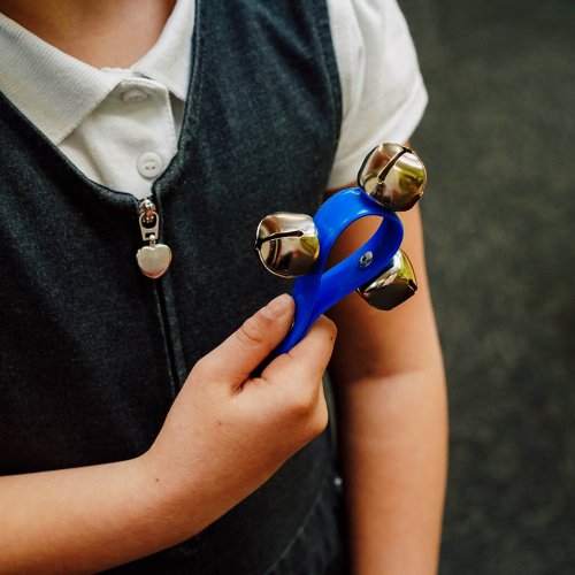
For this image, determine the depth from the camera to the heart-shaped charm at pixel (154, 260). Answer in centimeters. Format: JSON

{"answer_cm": 47.0}

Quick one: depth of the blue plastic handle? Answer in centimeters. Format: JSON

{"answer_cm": 40.8}

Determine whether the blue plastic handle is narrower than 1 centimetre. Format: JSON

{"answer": false}

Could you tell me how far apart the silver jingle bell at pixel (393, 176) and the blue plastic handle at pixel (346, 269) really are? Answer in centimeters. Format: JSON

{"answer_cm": 4.9}

